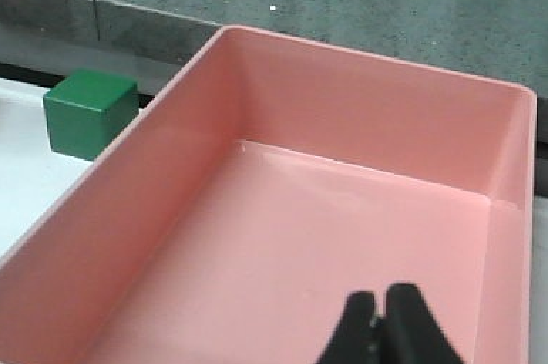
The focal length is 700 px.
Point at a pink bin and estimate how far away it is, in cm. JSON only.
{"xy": [295, 174], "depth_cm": 55.5}
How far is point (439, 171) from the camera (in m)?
0.56
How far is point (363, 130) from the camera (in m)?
0.55
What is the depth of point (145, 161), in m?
0.43
